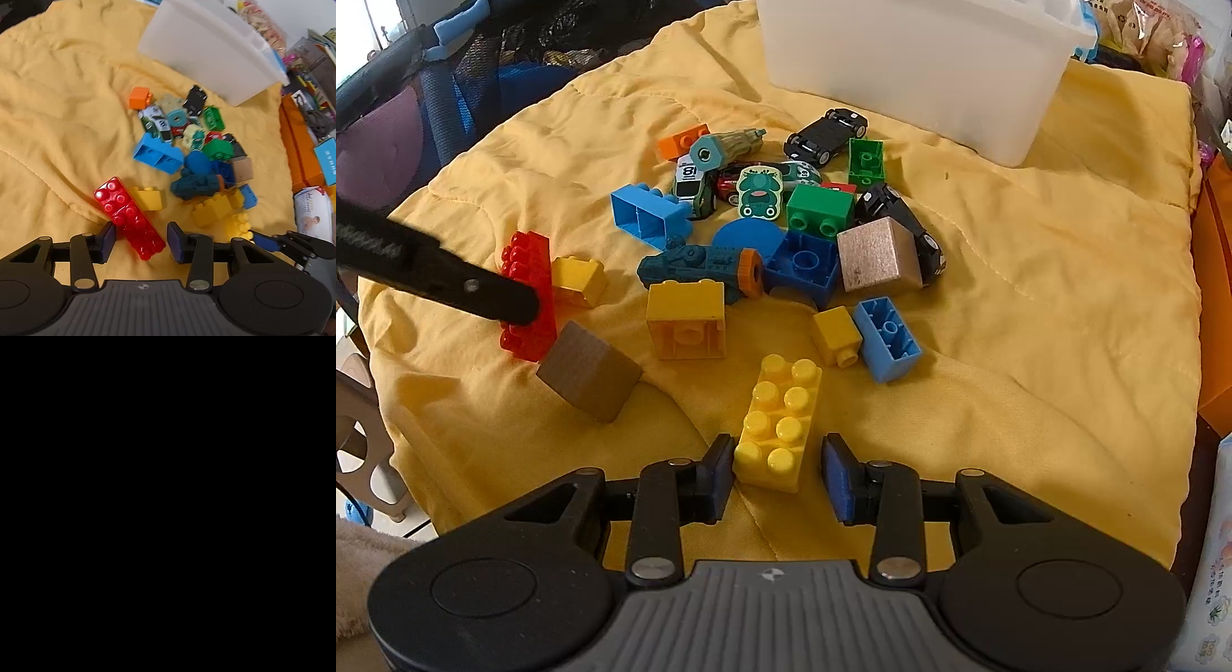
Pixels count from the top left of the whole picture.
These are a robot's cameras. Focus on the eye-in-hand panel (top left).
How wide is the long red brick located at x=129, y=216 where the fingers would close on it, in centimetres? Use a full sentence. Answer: The width across the long red brick located at x=129, y=216 works out to 2.3 centimetres.
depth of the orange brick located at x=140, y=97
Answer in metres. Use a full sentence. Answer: The orange brick located at x=140, y=97 lies at roughly 0.208 metres from the camera.
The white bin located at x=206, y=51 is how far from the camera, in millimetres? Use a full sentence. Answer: The distance from the camera to the white bin located at x=206, y=51 is 247 millimetres.
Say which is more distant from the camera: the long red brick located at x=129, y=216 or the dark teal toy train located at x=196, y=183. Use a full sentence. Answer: Of the long red brick located at x=129, y=216 and the dark teal toy train located at x=196, y=183, the more remote from the camera is the dark teal toy train.
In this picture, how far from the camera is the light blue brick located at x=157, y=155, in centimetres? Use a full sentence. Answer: The camera is separated from the light blue brick located at x=157, y=155 by 19.5 centimetres.
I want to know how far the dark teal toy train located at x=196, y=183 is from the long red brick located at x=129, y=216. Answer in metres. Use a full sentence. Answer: The distance from the dark teal toy train located at x=196, y=183 to the long red brick located at x=129, y=216 is 0.092 metres.
